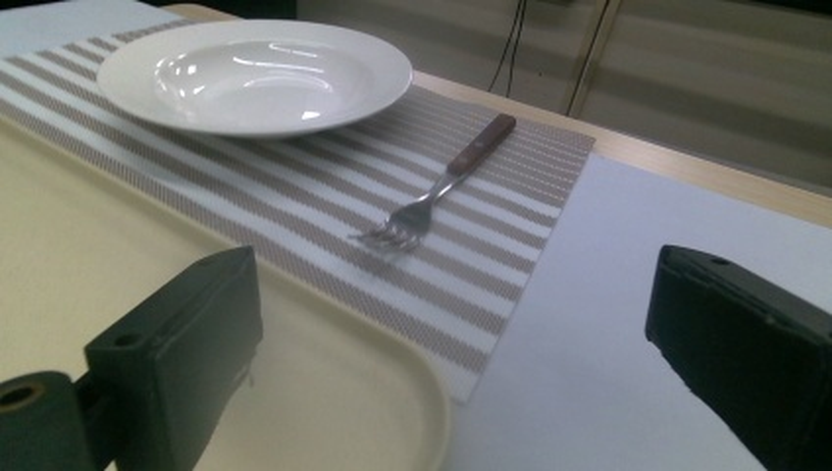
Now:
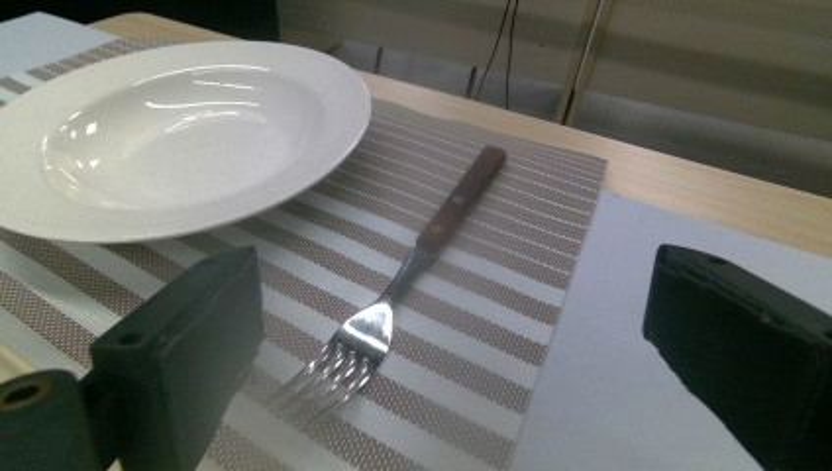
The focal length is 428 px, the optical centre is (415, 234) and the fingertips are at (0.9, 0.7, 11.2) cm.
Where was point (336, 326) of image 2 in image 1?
[388, 214]
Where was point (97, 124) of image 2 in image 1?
[196, 67]
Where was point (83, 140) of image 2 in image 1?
[184, 76]
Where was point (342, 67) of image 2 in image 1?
[388, 47]
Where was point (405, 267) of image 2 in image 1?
[438, 184]
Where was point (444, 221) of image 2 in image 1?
[468, 156]
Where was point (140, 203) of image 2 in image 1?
[225, 124]
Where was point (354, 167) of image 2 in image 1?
[391, 121]
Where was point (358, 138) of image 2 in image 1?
[404, 89]
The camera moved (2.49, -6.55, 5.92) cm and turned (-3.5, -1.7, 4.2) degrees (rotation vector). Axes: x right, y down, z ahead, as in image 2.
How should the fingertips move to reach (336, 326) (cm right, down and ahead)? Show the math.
Match in image 1: (388, 214)
Lens distortion: small
With the camera's turn undone = (388, 214) rotated by (3.5, 1.7, -4.2) degrees = (398, 189)
Parallax in y = 189 - 326 = -137 px
Pixels from centre = 189 - 234 = -45 px
Depth = (focal length * move down - pixels from centre * move ahead) / parallax = (428 * (-6.55) - (-45) * 5.92) / (-137) = (-2803.4 - (-266.4)) / (-137) = -2537 / (-137) = 18.5 cm
Right of the camera = (x - centre x) * depth / focal length = (336 - 415) * 18.5 / 428 = -3.4 cm
Down from the camera = (y - centre y) * depth / focal length = (326 - 234) * 18.5 / 428 = 4.0 cm
From the fingertips = (right, down, depth) - fingertips = (-3.4, 4.0, 18.5) - (0.9, 0.7, 11.2) = (-4.3, 3.3, 7.3) cm
Between the fingers? no
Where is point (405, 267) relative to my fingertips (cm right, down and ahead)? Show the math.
Match in image 1: (438, 184)
Lens distortion: small
With the camera's turn undone = (438, 184) rotated by (3.5, 1.7, -4.2) degrees = (446, 155)
Parallax in y = 155 - 267 = -112 px
Pixels from centre = 155 - 234 = -79 px
Depth = (focal length * move down - pixels from centre * move ahead) / parallax = (428 * (-6.55) - (-79) * 5.92) / (-112) = (-2803.4 - (-467.68)) / (-112) = -2335.72 / (-112) = 20.9 cm
Right of the camera = (x - centre x) * depth / focal length = (405 - 415) * 20.9 / 428 = -0.5 cm
Down from the camera = (y - centre y) * depth / focal length = (267 - 234) * 20.9 / 428 = 1.6 cm
From the fingertips = (right, down, depth) - fingertips = (-0.5, 1.6, 20.9) - (0.9, 0.7, 11.2) = (-1.4, 0.9, 9.7) cm
Between the fingers? no
